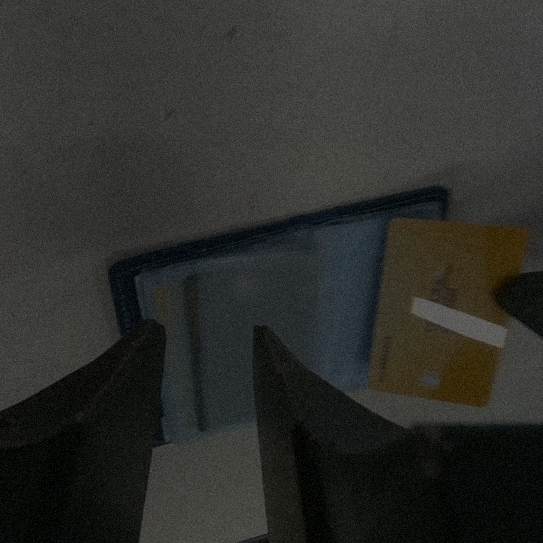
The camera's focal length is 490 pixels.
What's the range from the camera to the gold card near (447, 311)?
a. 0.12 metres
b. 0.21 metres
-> b.
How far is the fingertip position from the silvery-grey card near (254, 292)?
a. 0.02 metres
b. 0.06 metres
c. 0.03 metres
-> b.
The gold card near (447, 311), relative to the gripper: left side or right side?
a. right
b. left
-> a.
